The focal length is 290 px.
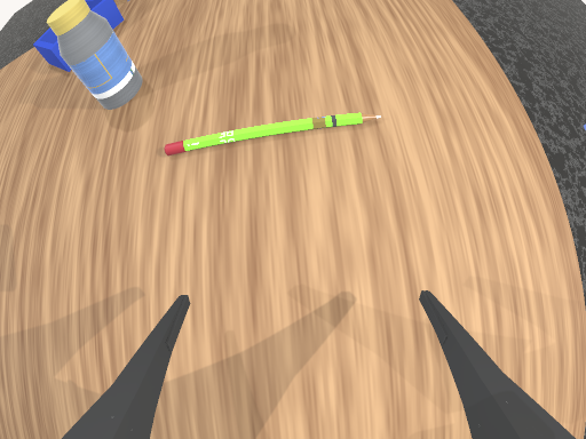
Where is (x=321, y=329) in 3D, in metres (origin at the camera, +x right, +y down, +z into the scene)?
(0.014, 0.056, 0.141)

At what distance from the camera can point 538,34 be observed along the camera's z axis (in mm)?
1387

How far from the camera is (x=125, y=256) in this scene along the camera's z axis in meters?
0.159

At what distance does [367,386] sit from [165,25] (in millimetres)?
346

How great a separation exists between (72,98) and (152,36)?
101 millimetres

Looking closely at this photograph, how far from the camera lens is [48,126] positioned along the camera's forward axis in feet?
0.672

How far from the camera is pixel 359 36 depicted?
0.684 feet

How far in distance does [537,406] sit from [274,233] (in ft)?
0.466

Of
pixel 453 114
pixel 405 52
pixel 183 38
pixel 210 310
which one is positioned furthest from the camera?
pixel 183 38

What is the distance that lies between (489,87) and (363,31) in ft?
0.382

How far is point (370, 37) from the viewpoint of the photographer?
0.208m

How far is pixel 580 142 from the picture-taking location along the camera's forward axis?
107.0 centimetres

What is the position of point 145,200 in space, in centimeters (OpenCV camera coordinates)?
(-9.3, -1.2, 17.0)

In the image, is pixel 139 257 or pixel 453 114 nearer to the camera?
pixel 139 257

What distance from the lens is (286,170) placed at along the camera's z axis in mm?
170

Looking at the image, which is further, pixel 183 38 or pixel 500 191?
pixel 183 38

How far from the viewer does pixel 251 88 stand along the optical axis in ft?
0.635
